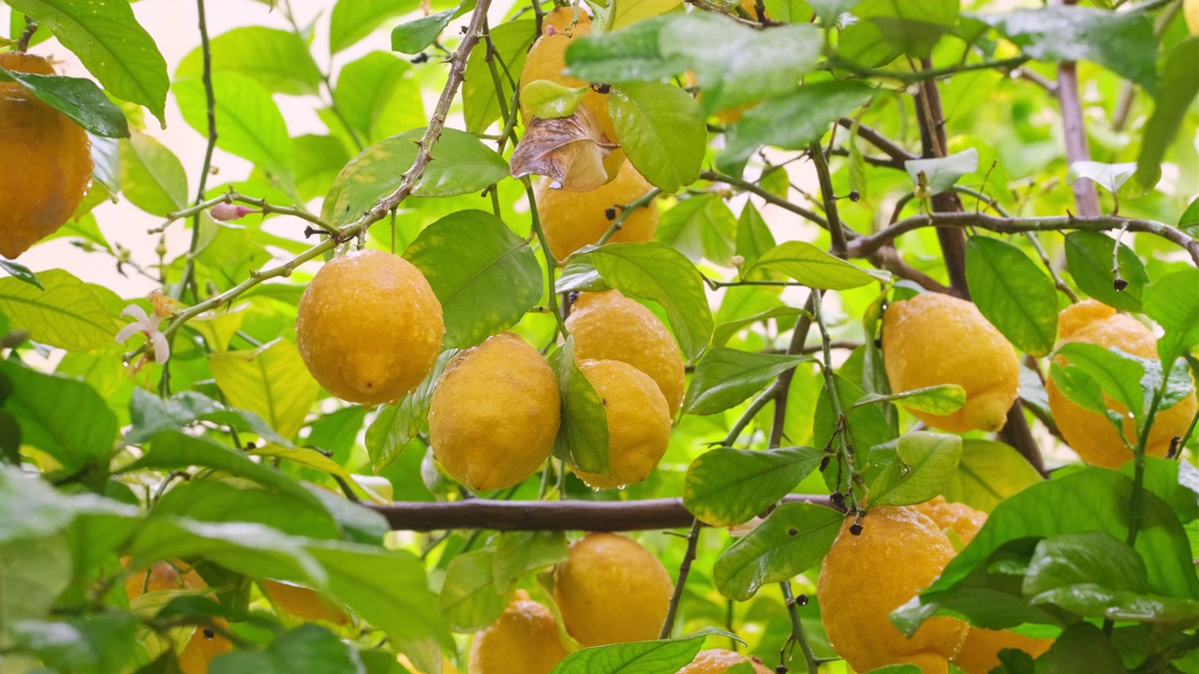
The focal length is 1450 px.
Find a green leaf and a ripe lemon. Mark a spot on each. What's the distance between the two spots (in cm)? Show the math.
Green leaf: at (398, 157), depth ≈ 69.3 cm
Ripe lemon: at (885, 589), depth ≈ 66.6 cm
Gap in the image plane ≈ 30.3 cm
Depth gap = 69.3 - 66.6 = 2.7 cm
Straight-line distance = √(gap in the image plane² + depth gap²) = √(30.3² + 2.7²) = 30.4 cm
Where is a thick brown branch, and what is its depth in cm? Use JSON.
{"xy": [546, 516], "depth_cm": 86.3}
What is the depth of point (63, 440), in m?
0.549
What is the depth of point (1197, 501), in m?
0.632
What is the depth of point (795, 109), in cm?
51.0
